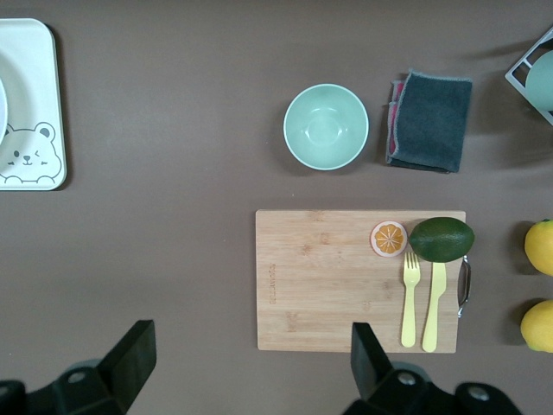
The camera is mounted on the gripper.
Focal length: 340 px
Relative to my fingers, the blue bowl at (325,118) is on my right.
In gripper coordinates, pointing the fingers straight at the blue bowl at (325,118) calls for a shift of 0.086 m to the right and 0.156 m up.
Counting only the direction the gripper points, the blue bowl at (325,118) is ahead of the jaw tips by 0.368 m.
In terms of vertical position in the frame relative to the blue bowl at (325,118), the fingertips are further down.
